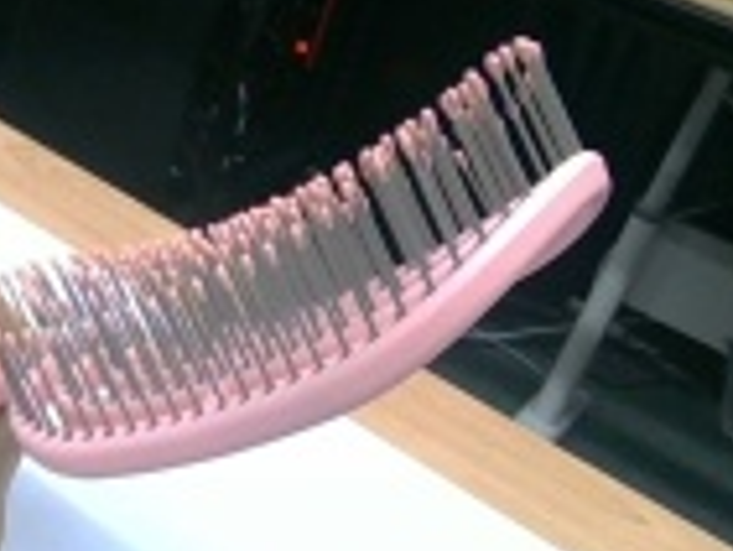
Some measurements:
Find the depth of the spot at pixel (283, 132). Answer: around 80.6 in
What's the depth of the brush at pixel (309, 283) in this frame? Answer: around 7.1 in
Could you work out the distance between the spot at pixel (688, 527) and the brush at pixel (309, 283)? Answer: around 14.0 in
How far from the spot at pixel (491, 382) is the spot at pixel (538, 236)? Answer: around 70.4 in
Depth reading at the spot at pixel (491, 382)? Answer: around 76.3 in
